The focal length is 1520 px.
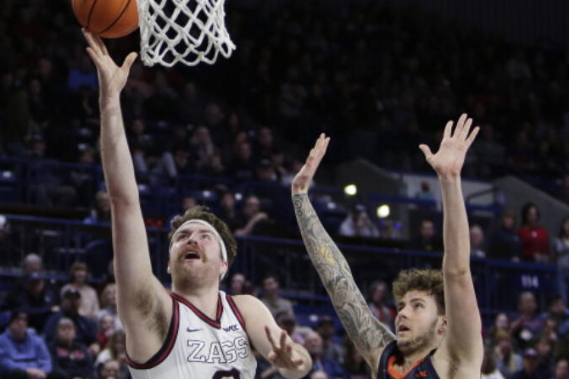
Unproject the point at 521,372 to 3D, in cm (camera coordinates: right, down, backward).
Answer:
(263, 204, -1686)

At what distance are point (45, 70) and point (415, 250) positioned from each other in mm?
5516

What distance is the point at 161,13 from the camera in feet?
24.7

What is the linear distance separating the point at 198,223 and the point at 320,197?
566 inches

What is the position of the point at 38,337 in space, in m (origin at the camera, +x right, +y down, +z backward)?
(-2.34, 1.40, -14.36)

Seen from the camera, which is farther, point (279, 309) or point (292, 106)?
point (292, 106)

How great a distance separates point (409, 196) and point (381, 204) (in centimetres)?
155

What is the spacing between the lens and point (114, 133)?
5819 mm

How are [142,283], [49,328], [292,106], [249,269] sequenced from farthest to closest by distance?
[292,106], [249,269], [49,328], [142,283]

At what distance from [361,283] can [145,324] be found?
12.6 meters

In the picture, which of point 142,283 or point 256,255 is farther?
point 256,255

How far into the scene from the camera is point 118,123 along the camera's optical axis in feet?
19.2

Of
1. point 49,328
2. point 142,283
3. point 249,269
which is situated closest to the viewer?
point 142,283

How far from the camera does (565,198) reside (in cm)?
2362

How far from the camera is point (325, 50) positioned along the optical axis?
81.1 feet

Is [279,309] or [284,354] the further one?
[279,309]

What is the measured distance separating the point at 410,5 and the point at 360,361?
42.0 feet

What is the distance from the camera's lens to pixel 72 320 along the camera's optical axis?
14.7 meters

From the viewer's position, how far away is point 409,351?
6170 millimetres

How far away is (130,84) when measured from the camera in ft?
69.9

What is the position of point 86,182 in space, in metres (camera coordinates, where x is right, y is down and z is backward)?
(-2.41, -0.08, -18.47)

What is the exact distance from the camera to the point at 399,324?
618cm

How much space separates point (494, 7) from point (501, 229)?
9.39 m
